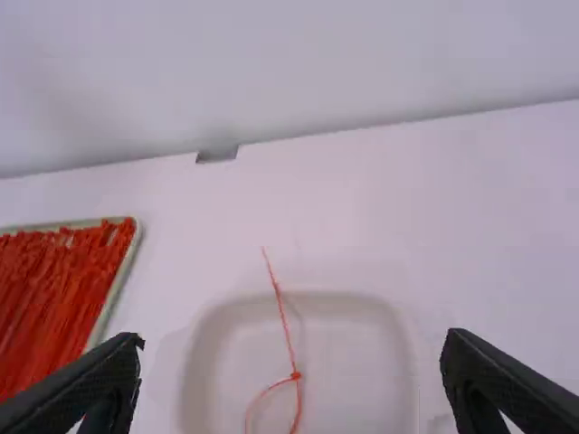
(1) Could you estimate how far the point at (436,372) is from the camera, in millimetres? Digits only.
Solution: 251
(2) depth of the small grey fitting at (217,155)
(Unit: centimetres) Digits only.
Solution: 53.9
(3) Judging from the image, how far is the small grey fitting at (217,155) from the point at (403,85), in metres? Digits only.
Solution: 0.282
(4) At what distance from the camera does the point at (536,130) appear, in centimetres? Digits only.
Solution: 43.1
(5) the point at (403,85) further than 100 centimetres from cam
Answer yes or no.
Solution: no
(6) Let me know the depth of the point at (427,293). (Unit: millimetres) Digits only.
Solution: 329
